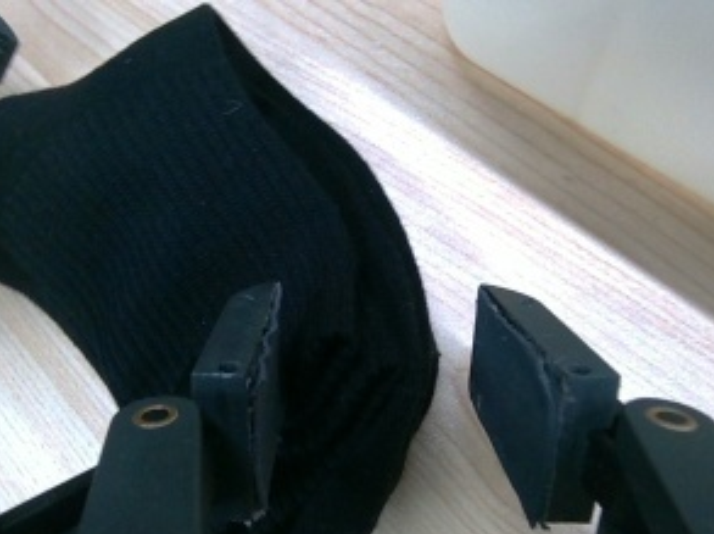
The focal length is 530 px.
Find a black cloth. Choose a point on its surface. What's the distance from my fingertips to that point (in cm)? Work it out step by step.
Where the fingertips would meet: at (374, 323), depth: about 11.2 cm
Black cloth: at (166, 188), depth: about 10.6 cm
Ahead = object depth - fingertip depth = 10.6 - 11.2 = -0.6 cm
Right of the fingertips: about -4.2 cm
Down from the fingertips: about -2.7 cm
Total distance = sqrt(ahead^2 + right^2 + down^2) = sqrt((-0.6)^2 + (-4.2)^2 + (-2.7)^2) = 5.0 cm
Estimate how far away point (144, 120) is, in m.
0.11
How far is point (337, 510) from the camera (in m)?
0.10
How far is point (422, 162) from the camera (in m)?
0.15
